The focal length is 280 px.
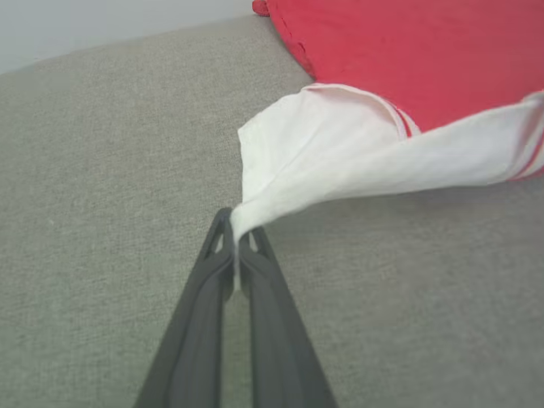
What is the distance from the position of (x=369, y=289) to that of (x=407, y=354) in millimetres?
31

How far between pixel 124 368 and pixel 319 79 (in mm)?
222

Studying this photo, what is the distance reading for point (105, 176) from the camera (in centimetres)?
18.3

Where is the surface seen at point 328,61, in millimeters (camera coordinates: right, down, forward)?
(47, -118, 228)

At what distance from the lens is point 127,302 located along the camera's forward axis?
139 millimetres

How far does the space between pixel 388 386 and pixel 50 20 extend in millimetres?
628

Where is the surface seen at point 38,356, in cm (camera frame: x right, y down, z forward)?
(-11.6, 7.6, 12.7)

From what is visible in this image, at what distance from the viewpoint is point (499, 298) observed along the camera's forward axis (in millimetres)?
141

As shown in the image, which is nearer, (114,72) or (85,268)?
(85,268)

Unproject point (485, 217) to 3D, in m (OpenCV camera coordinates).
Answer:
(0.119, 0.008, 0.161)

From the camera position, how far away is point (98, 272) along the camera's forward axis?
14.7cm

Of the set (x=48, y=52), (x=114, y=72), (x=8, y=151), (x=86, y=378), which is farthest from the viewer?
(x=48, y=52)

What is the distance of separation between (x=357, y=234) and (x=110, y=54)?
32.8cm

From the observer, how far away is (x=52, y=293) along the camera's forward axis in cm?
14.2

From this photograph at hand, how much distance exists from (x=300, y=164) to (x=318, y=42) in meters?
0.170

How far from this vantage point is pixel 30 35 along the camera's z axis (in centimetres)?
41.5

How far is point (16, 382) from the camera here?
4.79 inches

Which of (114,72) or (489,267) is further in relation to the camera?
(114,72)

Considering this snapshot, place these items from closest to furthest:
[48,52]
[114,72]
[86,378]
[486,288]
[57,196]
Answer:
[86,378] < [486,288] < [57,196] < [114,72] < [48,52]

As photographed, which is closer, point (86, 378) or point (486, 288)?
point (86, 378)

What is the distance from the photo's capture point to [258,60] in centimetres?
25.3

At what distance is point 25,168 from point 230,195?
0.167 meters

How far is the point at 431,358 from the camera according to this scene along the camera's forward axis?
0.423ft
